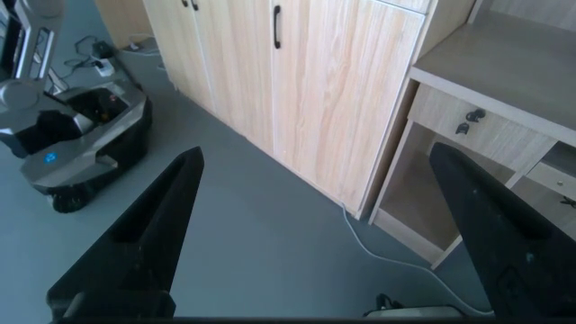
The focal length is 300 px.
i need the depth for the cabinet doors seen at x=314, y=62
Around 31.4 inches
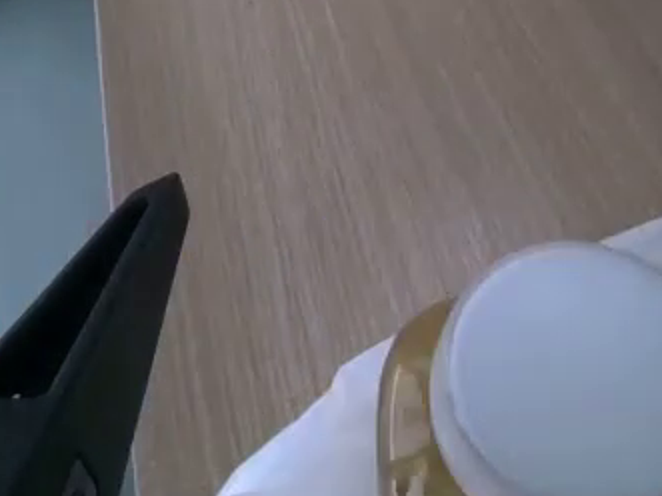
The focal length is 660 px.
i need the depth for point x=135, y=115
Around 12.1 inches
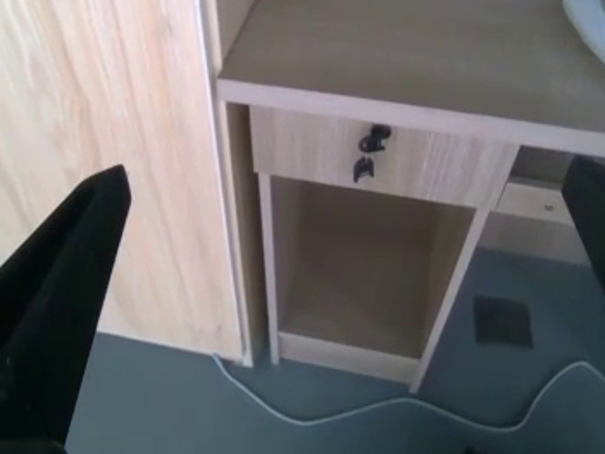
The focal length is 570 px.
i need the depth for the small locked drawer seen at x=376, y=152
Around 23.0 inches
